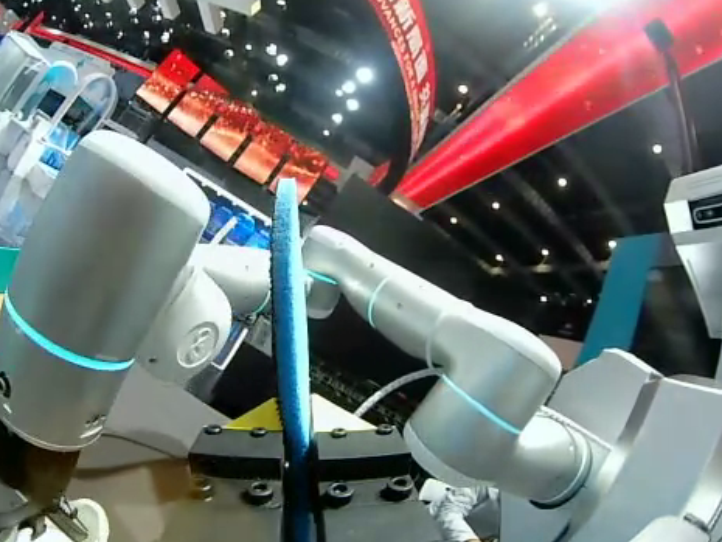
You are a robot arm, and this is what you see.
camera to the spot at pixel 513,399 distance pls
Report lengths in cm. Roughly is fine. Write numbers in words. Twenty-nine centimetres.
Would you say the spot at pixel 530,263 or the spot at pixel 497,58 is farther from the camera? The spot at pixel 530,263.
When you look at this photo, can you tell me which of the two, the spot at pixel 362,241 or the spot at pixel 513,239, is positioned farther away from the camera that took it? The spot at pixel 513,239.
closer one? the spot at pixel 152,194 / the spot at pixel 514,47 The spot at pixel 152,194.
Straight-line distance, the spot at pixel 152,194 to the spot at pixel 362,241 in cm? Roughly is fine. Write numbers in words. Two hundred twenty-four centimetres.
